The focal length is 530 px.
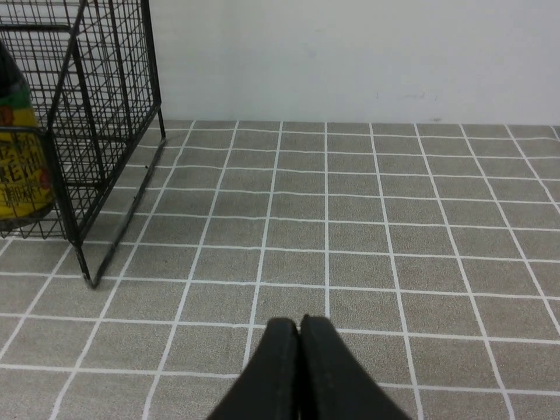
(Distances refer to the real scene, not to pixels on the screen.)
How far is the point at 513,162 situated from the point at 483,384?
28.4 cm

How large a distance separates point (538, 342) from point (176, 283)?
23.8cm

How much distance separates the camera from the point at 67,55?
343 mm

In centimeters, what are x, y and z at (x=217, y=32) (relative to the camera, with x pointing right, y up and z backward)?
(-6.5, 18.4, -55.3)

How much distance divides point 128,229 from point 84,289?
2.82 inches

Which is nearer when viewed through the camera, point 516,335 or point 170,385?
point 170,385

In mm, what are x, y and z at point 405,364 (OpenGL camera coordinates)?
(74, -91, -310)

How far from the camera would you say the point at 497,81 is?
1.853 feet

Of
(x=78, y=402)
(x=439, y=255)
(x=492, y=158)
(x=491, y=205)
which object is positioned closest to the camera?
(x=78, y=402)

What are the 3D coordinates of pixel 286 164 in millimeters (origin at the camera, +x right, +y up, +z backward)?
(7, 45, -516)

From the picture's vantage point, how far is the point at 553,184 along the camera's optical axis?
480 mm

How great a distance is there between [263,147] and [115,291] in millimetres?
237

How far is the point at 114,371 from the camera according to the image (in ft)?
1.014

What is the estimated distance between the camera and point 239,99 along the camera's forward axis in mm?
592

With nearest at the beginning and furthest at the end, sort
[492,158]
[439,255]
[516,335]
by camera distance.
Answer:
[516,335], [439,255], [492,158]

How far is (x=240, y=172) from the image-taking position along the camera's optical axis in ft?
1.651

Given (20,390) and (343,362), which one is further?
(20,390)

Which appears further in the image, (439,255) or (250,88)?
(250,88)

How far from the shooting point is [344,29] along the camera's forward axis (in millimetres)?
545

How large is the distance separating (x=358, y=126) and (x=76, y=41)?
12.73 inches

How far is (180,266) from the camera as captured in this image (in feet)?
1.273

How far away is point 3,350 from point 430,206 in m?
0.336

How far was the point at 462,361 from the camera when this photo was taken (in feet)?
1.024
